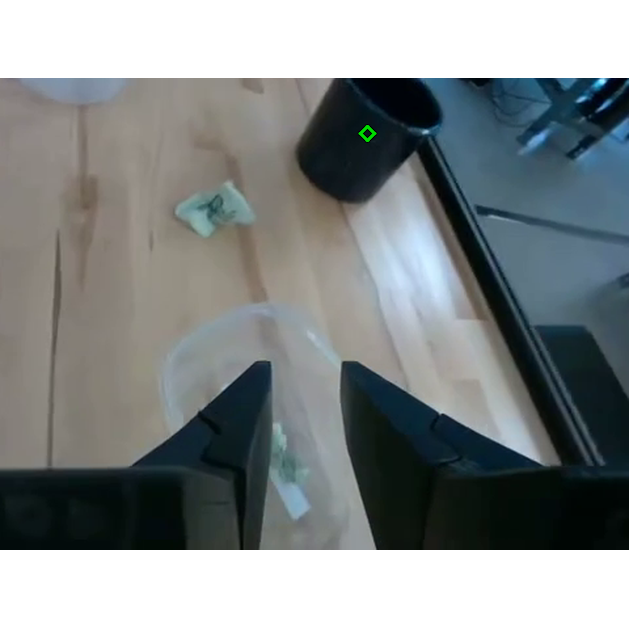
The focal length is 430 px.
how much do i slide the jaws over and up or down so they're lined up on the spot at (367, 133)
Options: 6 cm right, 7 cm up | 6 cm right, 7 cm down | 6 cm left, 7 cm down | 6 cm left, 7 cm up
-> 6 cm right, 7 cm up
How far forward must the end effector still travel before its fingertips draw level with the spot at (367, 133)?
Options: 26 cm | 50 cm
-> 26 cm
